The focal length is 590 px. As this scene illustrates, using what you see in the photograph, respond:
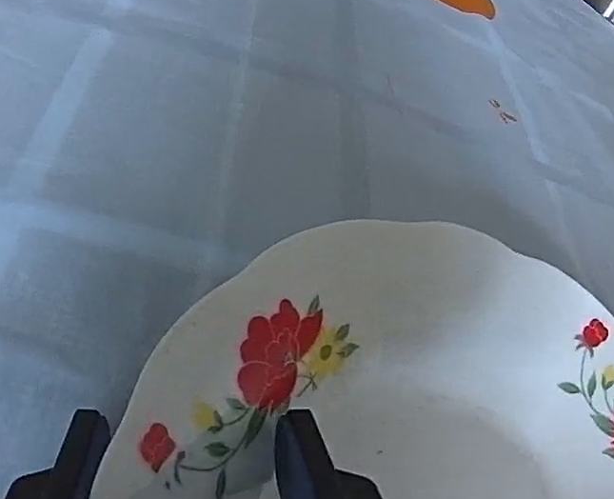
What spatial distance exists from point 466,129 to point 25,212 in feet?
0.627

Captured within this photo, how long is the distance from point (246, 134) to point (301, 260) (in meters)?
0.079

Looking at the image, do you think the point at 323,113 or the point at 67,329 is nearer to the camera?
the point at 67,329

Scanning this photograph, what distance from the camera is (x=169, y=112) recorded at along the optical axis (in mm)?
193

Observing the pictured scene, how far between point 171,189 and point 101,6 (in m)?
0.108

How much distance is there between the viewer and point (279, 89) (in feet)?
0.731

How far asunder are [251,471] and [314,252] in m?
0.052

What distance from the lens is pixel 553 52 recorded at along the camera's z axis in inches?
15.06

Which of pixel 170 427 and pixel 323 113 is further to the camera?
pixel 323 113

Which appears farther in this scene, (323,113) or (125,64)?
(323,113)

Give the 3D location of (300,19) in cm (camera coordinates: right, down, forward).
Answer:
(0.0, -11.0, 26.7)

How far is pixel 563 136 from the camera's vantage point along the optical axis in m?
0.298

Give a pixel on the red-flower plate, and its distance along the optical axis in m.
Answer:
[459,459], 0.145 m

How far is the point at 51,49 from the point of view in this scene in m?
0.194

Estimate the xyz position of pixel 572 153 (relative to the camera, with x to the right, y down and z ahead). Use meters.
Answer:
(0.145, -0.051, 0.290)

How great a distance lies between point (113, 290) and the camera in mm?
145

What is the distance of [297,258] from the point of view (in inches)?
5.32

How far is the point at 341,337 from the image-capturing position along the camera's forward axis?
5.42 inches
